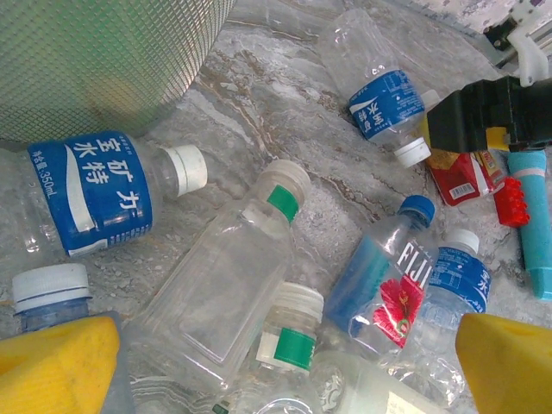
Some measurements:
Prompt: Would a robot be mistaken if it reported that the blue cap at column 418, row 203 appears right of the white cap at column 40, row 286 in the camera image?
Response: No.

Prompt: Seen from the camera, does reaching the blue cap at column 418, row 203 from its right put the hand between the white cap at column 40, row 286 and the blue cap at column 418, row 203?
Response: No.

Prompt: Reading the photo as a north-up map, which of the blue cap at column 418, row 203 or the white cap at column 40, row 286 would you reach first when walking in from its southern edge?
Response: The white cap.

